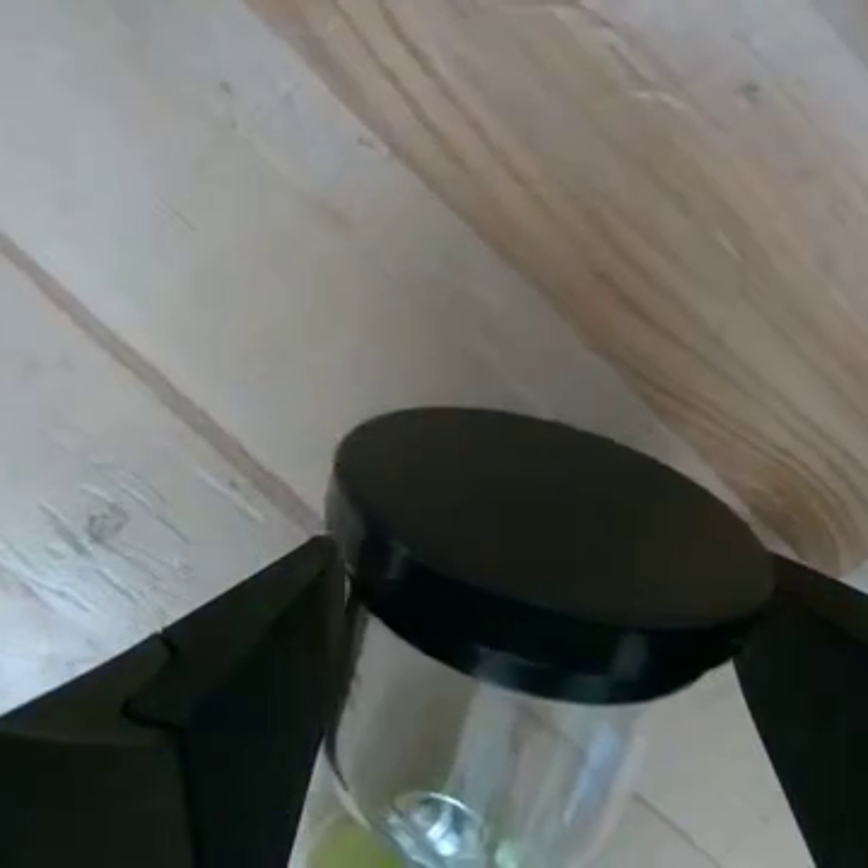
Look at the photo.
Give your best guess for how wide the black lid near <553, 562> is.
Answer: 4.6 cm
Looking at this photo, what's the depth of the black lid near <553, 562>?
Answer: 7.9 cm
